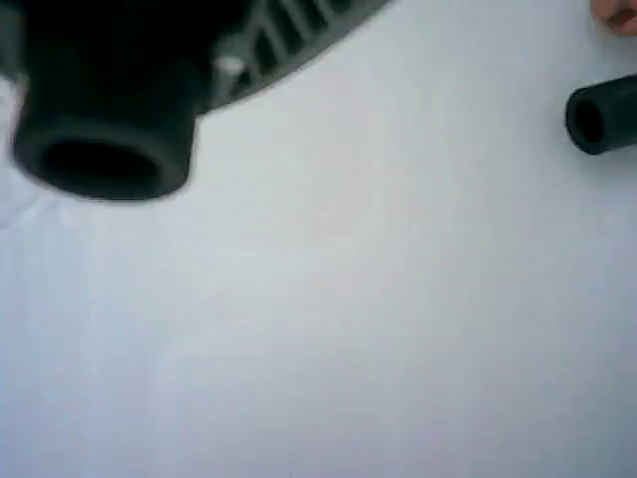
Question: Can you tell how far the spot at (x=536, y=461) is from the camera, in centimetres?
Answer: 25.5cm

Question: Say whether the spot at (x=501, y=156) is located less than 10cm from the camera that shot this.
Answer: No

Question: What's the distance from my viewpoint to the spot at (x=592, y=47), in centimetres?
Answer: 23.0cm

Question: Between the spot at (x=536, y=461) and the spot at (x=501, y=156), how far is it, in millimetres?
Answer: 172mm

